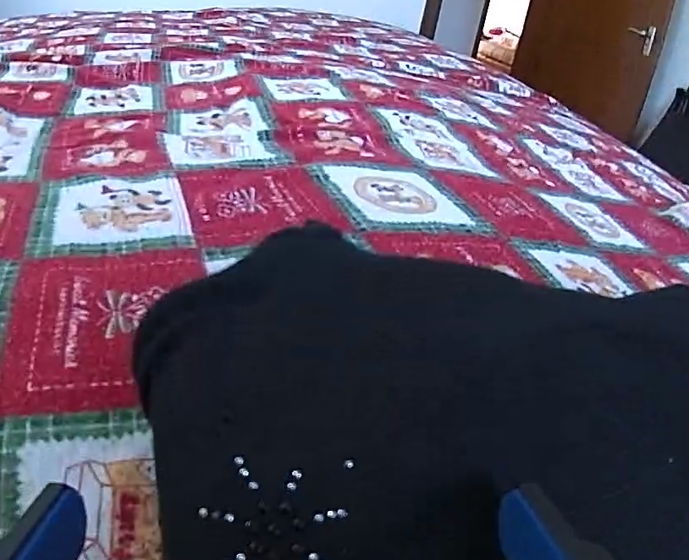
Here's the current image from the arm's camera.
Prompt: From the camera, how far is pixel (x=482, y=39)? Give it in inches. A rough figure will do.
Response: 165 in.

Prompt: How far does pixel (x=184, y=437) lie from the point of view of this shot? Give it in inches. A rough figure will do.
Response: 5 in.

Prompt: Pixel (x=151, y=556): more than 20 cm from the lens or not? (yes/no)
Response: No.

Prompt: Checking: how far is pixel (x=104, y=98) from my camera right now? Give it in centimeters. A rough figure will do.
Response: 43 cm.

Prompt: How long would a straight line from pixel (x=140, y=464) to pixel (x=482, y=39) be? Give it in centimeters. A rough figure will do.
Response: 481 cm.

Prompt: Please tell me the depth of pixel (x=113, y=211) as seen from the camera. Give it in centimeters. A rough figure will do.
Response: 25 cm.

